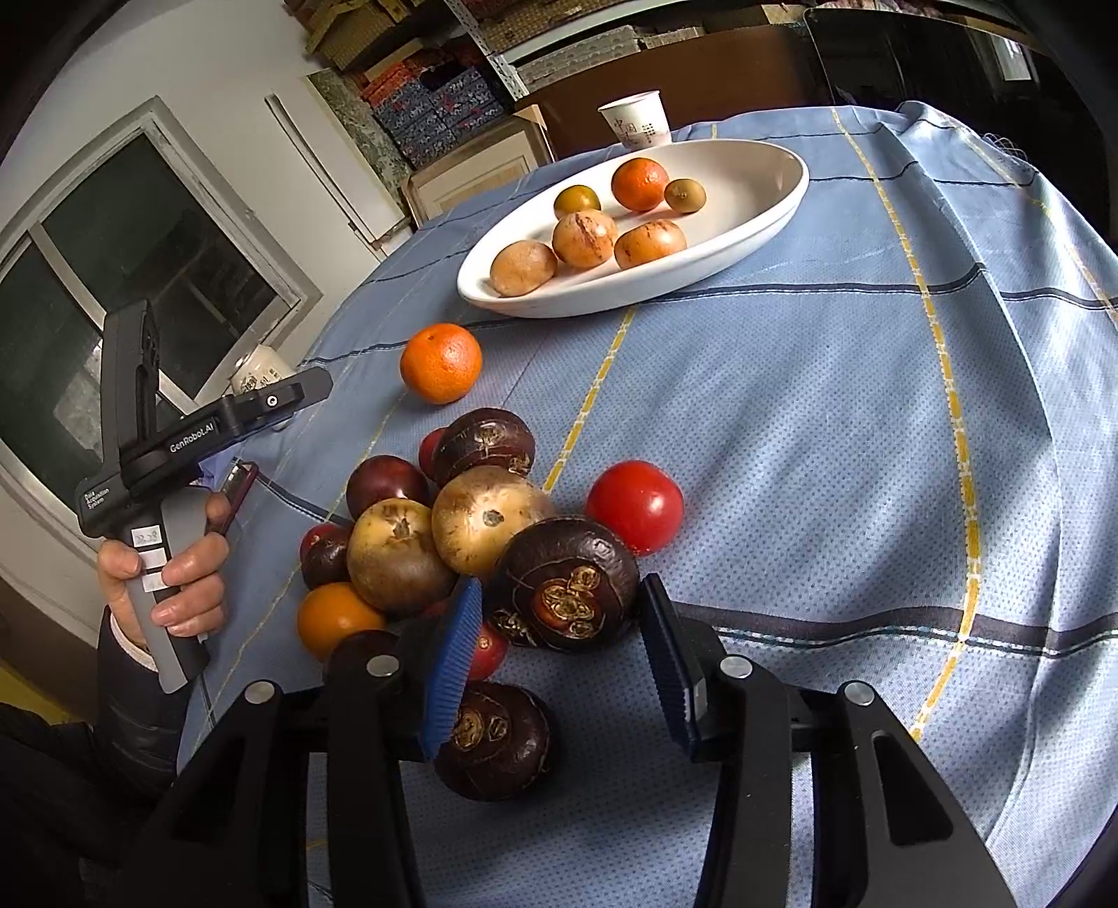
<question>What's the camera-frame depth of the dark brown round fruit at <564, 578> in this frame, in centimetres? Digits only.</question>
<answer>11.1</answer>
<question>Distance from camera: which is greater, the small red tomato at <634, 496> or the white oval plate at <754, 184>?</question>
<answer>white oval plate</answer>
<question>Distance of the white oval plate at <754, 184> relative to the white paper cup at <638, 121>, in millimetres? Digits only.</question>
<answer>211</answer>
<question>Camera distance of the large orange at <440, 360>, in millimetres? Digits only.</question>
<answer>222</answer>
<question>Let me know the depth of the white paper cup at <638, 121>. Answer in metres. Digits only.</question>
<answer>0.342</answer>
